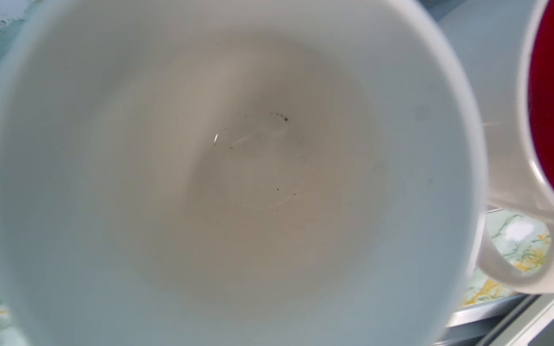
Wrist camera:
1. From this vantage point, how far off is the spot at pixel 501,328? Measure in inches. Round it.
It's 6 in away.
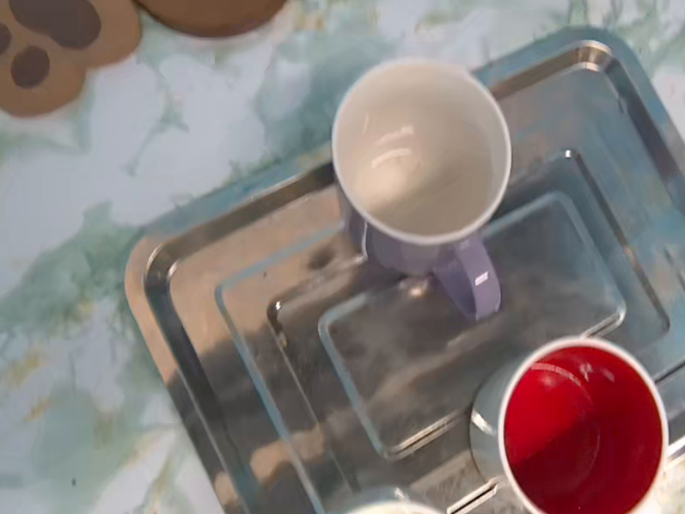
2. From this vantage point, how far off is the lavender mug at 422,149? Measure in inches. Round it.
It's 14 in away.
